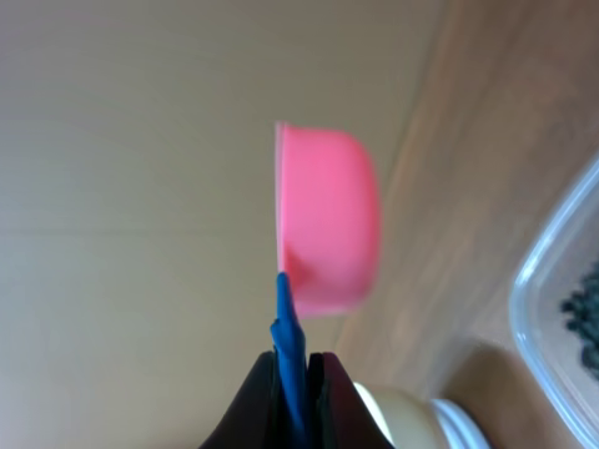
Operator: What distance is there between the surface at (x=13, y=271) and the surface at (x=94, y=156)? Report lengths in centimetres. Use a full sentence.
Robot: The vector from the surface at (x=13, y=271) to the surface at (x=94, y=156) has a length of 23.3 cm.
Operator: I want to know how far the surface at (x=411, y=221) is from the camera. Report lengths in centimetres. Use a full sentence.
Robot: The surface at (x=411, y=221) appears at a camera distance of 51.0 cm.
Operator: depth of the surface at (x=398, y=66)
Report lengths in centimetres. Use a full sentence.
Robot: The surface at (x=398, y=66) has a depth from the camera of 45.9 cm.
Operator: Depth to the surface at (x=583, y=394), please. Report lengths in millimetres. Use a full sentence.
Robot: The surface at (x=583, y=394) sits 210 mm from the camera.
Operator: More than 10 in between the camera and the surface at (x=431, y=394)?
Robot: yes
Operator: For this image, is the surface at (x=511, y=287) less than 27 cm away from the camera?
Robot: no
